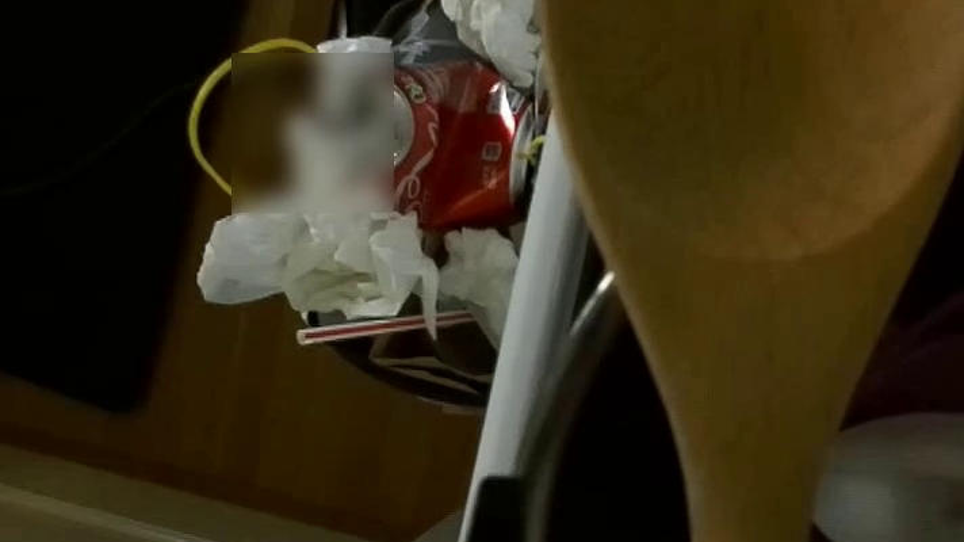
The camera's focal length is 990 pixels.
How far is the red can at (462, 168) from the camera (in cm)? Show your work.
Physical size ≈ 9.4 cm
Edge pixels: (462, 227), (464, 61)
Size in pixels = √((464 - 462)² + (227 - 61)²) = 166 px
Depth = focal length · physical size / size in pixels = 990 · 9.4 / 166 = 56.1 cm
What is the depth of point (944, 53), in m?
0.14
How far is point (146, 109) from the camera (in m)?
1.25
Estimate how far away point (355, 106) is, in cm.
54.2
